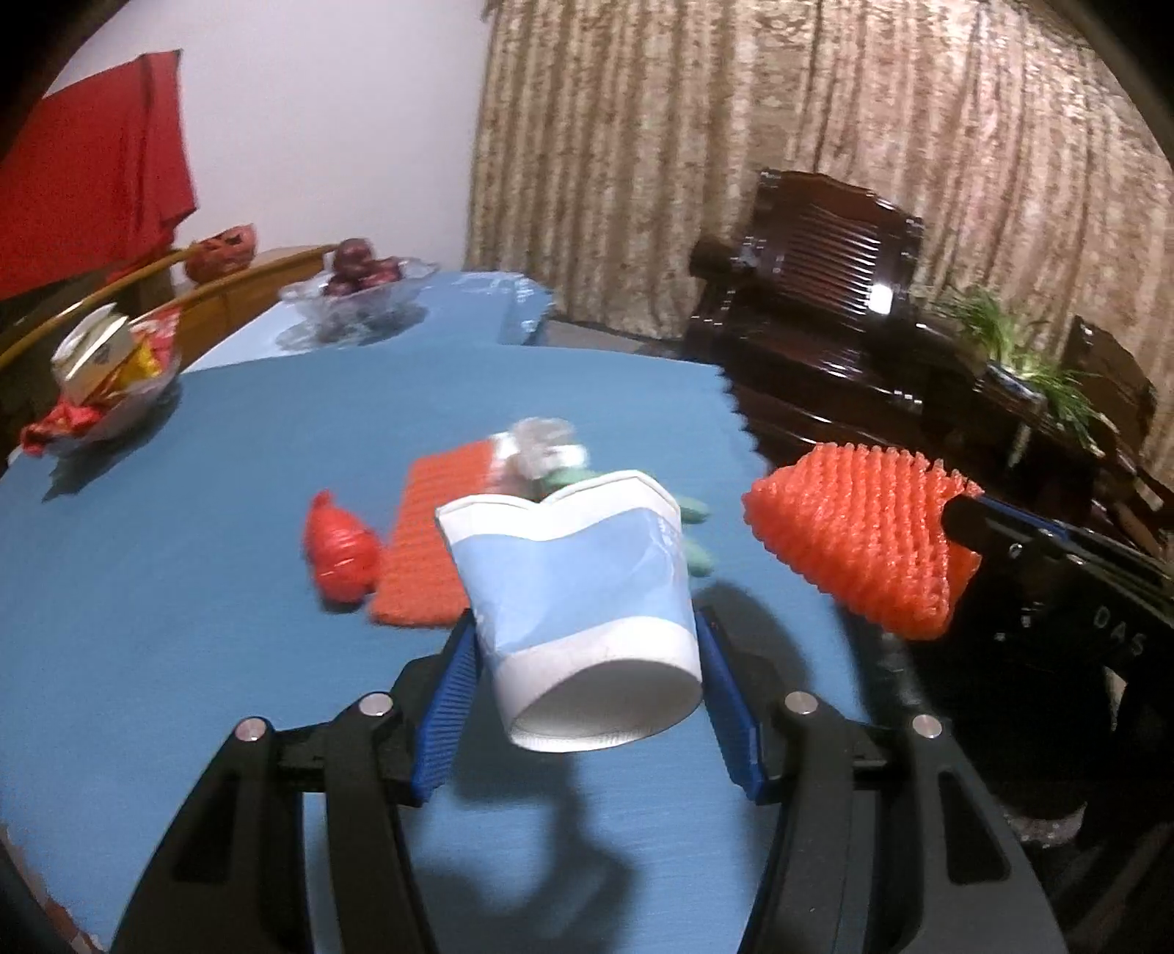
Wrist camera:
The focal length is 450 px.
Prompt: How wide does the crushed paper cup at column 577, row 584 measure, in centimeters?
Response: Looks like 5.2 cm.

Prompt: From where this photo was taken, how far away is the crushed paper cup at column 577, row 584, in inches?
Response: Approximately 4.3 in.

